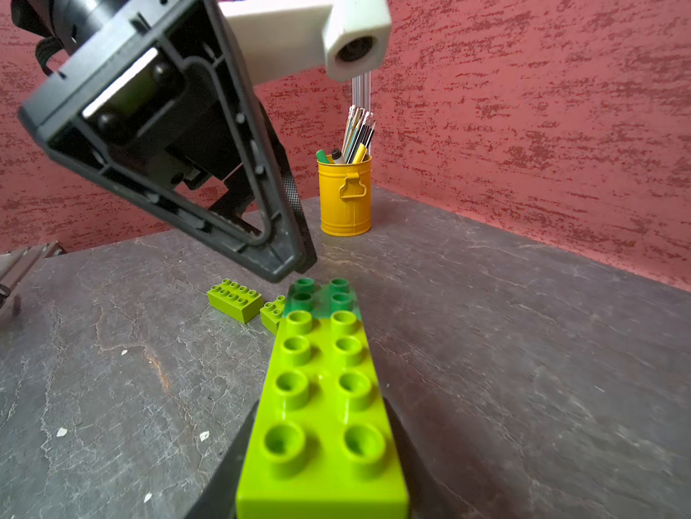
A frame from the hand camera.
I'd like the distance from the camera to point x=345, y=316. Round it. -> 11 cm
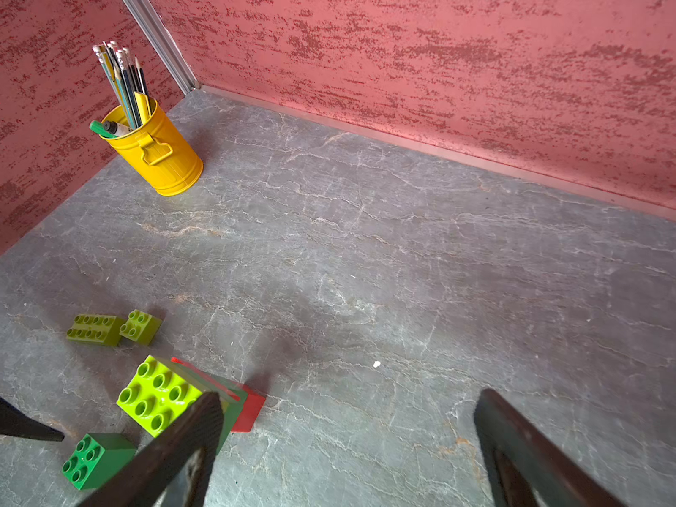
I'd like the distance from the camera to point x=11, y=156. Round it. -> 54 cm
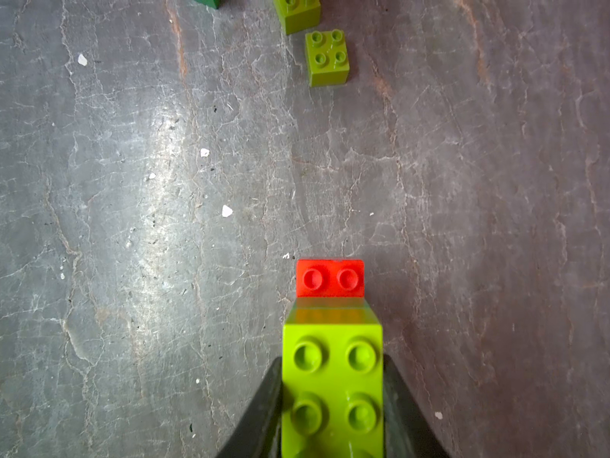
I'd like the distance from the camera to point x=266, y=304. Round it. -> 21 cm
